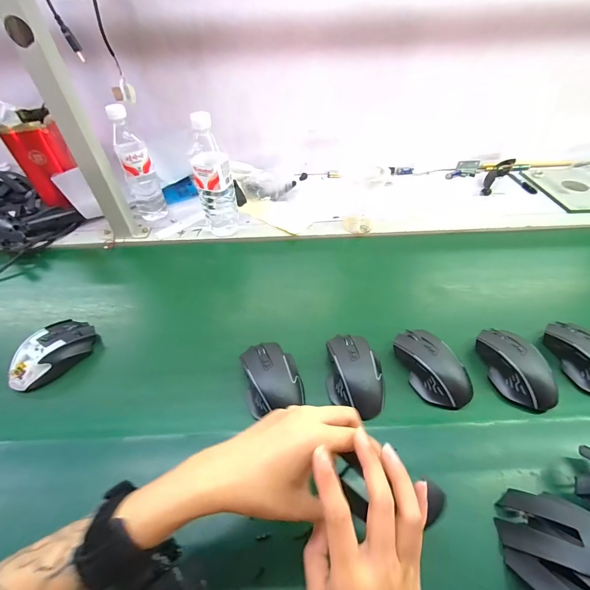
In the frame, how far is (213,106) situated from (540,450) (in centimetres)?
86.3

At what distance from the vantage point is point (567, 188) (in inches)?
30.40

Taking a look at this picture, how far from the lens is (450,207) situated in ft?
2.451

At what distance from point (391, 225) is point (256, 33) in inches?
19.60

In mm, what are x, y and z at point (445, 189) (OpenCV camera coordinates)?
(385, -271, 805)

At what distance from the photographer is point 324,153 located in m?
0.830

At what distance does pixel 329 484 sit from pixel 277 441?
46 mm

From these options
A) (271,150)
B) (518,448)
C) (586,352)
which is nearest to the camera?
(518,448)

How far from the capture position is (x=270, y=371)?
15.87 inches

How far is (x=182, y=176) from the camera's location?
0.809 m

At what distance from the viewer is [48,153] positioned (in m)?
0.647

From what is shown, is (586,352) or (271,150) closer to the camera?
(586,352)

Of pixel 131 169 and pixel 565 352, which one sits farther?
pixel 131 169

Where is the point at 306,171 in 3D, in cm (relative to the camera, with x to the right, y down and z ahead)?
(3.2, -33.5, 85.1)

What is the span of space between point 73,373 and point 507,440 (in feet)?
1.917

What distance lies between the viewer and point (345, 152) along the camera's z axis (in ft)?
2.711

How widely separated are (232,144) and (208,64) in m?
0.166

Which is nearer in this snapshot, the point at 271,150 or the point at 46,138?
the point at 46,138

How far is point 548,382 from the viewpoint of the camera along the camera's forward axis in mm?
388

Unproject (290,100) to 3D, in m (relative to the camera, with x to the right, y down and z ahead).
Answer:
(-0.011, -0.469, 0.759)

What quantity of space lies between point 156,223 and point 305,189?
1.226ft

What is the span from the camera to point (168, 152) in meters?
0.766

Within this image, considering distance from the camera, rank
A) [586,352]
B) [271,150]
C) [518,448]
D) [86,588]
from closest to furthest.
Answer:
[86,588] < [518,448] < [586,352] < [271,150]
